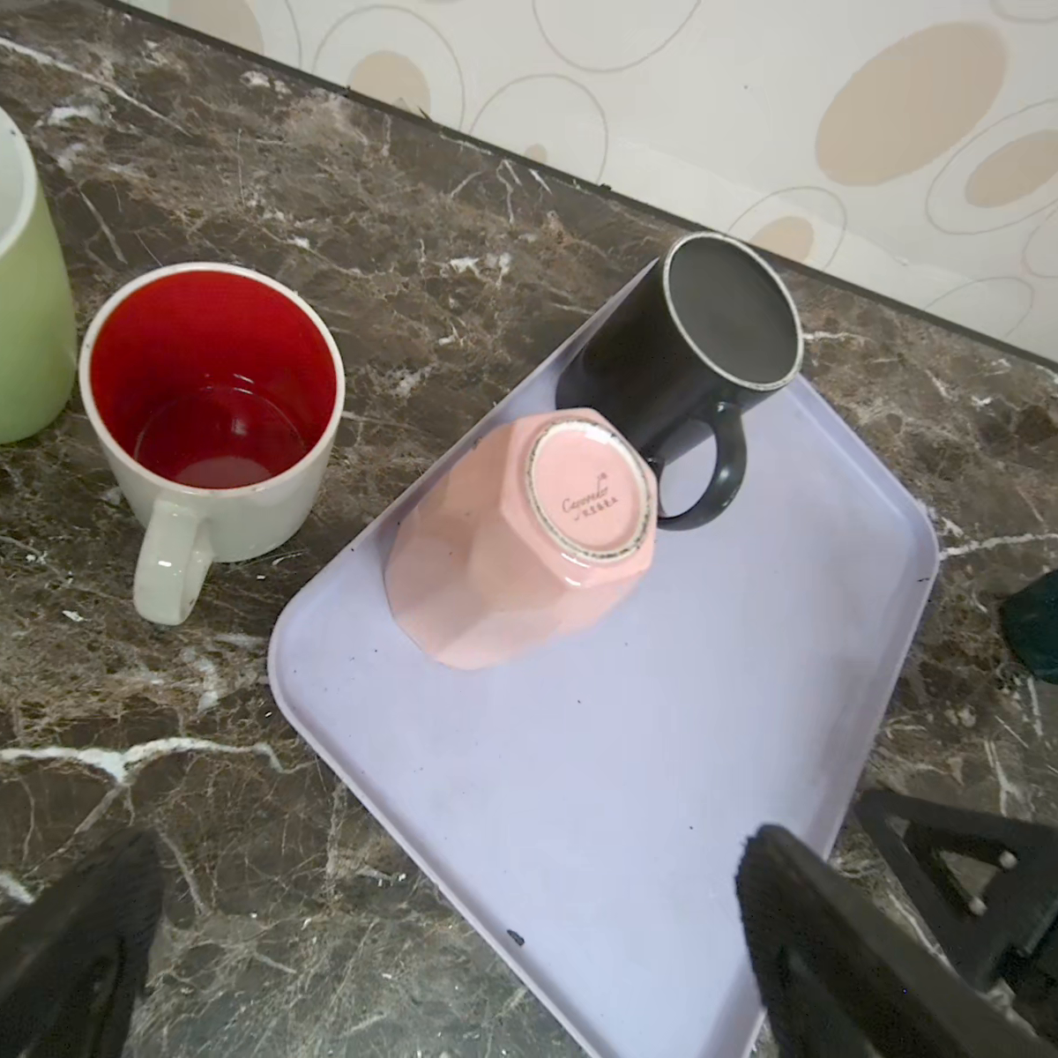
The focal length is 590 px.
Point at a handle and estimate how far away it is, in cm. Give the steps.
Location: (174, 560)
Endpoints: (155, 621), (189, 511)
Apparent size = sqrt((189 - 155)**2 + (621 - 511)**2) = 115 px
Actual size ~ 3.8 cm
Distance from the camera = focal length * actual size / apparent size = 590 * 3.8 / 115 = 19.5 cm
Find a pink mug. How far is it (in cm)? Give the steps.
Location: (520, 553)
Endpoints: (451, 469), (597, 621)
Apparent size = sqrt((597 - 451)**2 + (621 - 469)**2) = 211 px
Actual size ~ 7.1 cm
Distance from the camera = focal length * actual size / apparent size = 590 * 7.1 / 211 = 19.9 cm
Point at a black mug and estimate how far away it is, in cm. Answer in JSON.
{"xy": [696, 346], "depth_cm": 25.6}
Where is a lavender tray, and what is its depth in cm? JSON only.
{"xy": [573, 780], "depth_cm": 27.9}
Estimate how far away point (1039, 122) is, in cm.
40.1
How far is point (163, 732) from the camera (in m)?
0.234
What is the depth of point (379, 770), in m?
0.253
